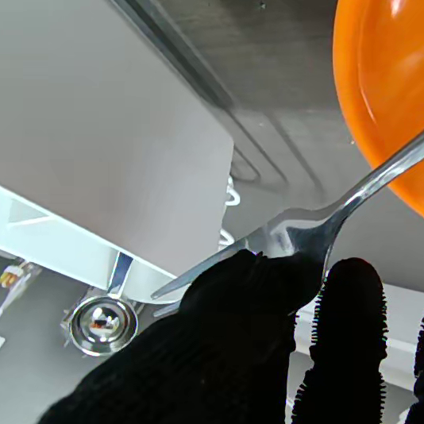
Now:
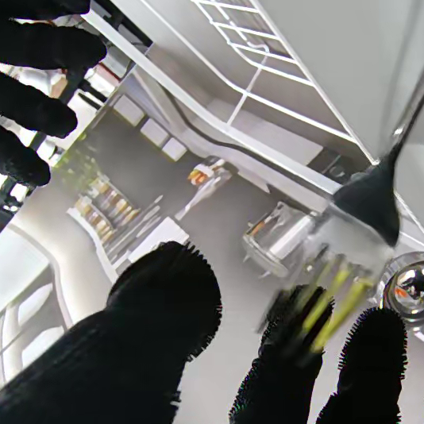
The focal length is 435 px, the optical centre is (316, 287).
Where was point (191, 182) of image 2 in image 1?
[2, 285]
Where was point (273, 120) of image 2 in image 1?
hidden
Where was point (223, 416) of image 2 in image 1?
out of view
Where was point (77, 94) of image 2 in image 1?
out of view
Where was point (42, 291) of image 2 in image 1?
out of view
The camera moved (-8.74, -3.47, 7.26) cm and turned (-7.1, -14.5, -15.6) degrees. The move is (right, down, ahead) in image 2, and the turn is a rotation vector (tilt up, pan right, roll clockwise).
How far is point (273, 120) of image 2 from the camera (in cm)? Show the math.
Same point in image 1: hidden, so can't triangulate
Depth ≈ 70.8 cm
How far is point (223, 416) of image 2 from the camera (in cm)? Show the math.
Same point in image 1: out of view, so can't triangulate
Depth ≈ 48.8 cm
